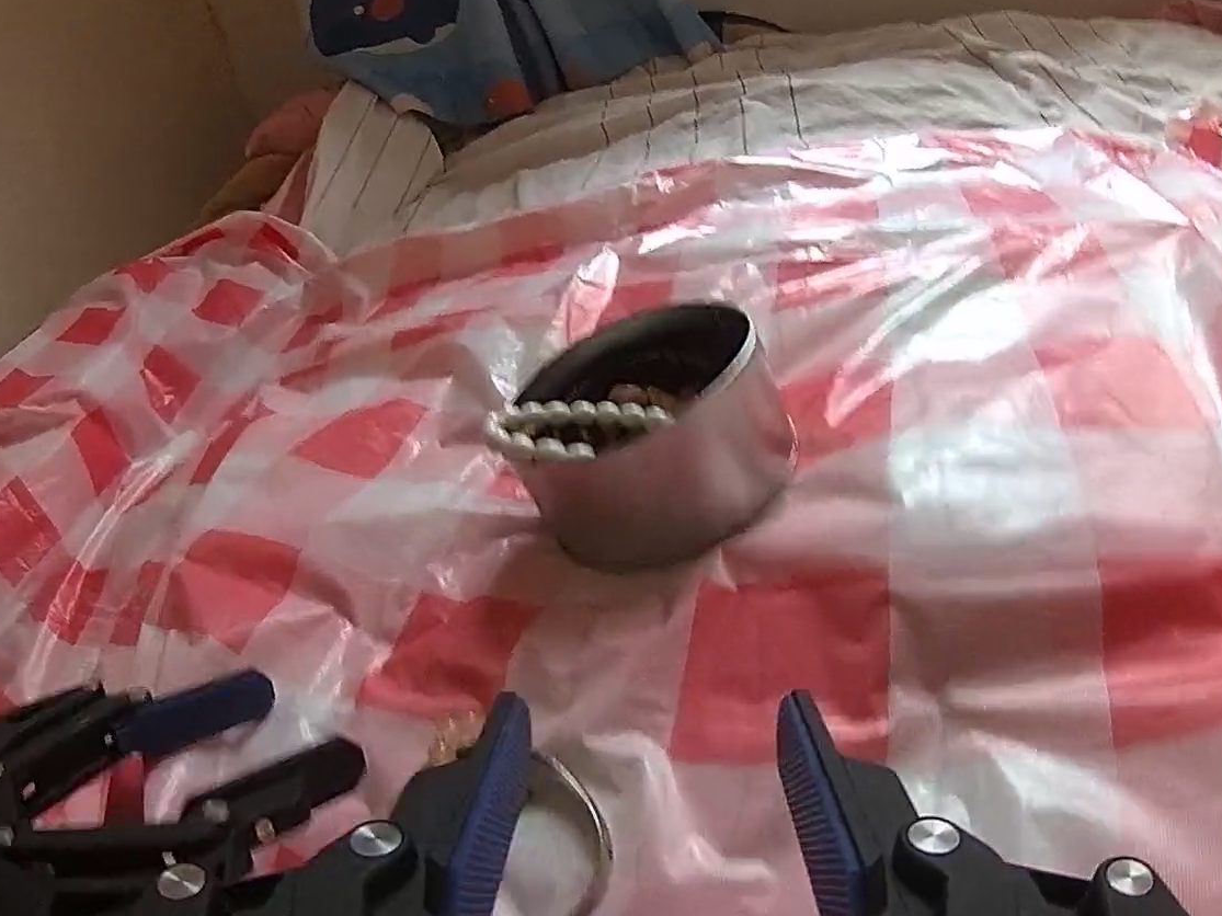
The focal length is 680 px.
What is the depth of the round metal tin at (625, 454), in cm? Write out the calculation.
Real size ~ 8.8 cm
Opposite edges: (536, 502), (771, 377)
Size in the image = sqrt((771 - 536)**2 + (502 - 377)**2) = 266 px
Depth = focal length * real size / size in the image = 680 * 8.8 / 266 = 22.5 cm
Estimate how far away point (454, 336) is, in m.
0.344
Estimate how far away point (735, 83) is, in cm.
62.3
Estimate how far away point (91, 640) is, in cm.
28.1
